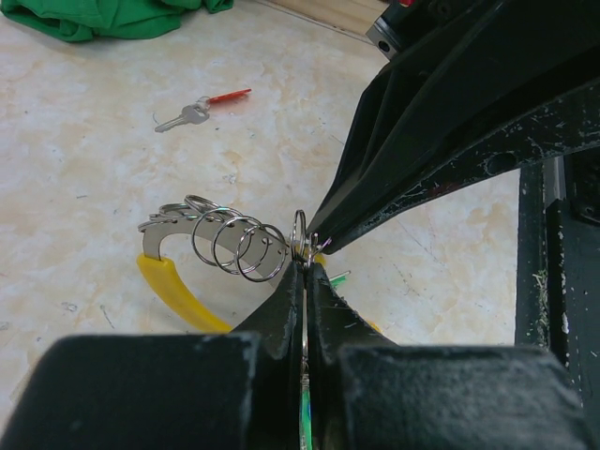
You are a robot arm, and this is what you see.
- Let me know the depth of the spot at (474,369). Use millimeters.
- Estimated at 33 mm.
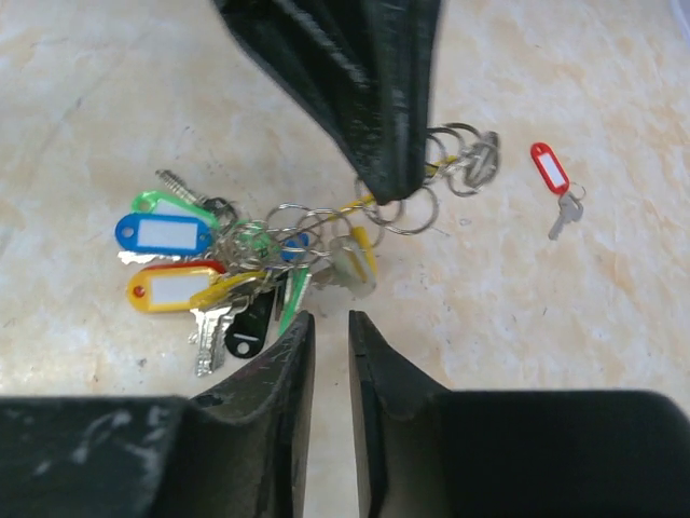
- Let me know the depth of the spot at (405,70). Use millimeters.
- Estimated at 111 mm.
